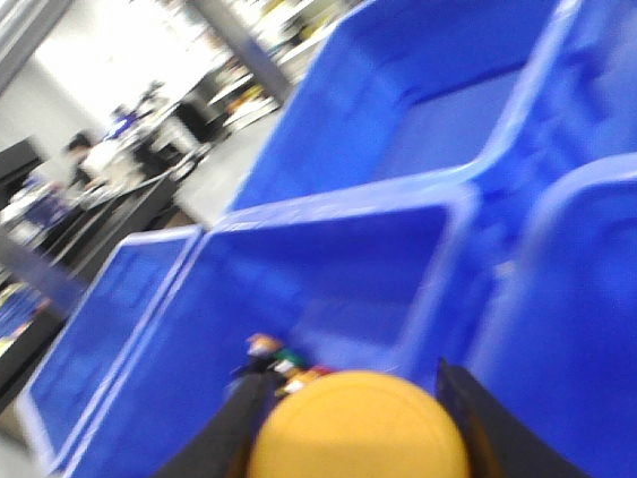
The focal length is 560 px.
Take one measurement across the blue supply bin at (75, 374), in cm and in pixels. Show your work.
Actual size ~ 34.0 cm
Edges: (33, 447), (159, 232)
Size in pixels = sqrt((159 - 33)**2 + (447 - 232)**2) = 249 px
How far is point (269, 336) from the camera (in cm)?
69.5
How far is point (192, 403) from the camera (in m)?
0.64
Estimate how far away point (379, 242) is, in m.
0.45
